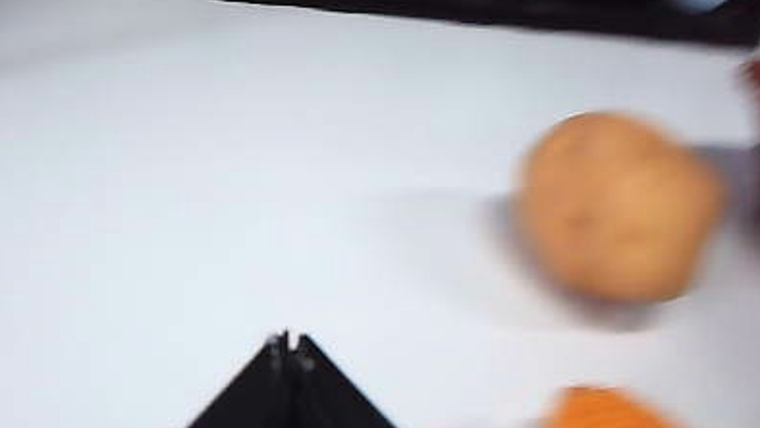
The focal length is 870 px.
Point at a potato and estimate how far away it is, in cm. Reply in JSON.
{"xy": [620, 207], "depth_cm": 30.6}
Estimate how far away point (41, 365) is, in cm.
27.3
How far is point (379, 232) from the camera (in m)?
0.367
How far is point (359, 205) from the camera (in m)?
0.382
